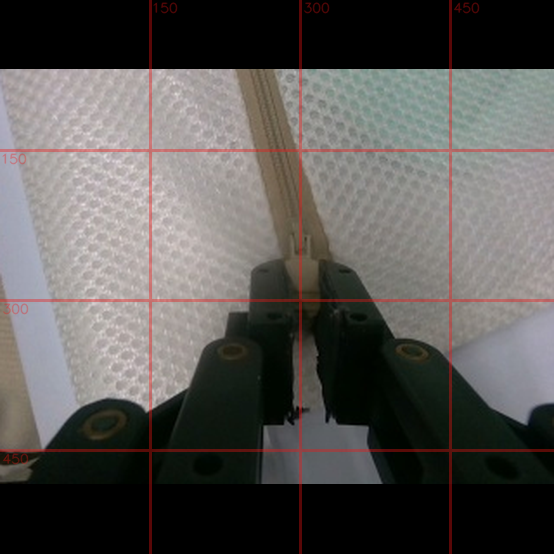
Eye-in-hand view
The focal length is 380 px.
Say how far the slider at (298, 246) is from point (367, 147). 54 mm
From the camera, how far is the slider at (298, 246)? 103 mm
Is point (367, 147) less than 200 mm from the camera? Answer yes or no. Yes
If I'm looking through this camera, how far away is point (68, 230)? 123 mm
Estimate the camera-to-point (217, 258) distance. 107 mm
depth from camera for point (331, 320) 82 mm
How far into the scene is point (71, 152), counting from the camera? 126 mm
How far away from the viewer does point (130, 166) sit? 127 mm
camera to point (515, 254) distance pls 134 mm
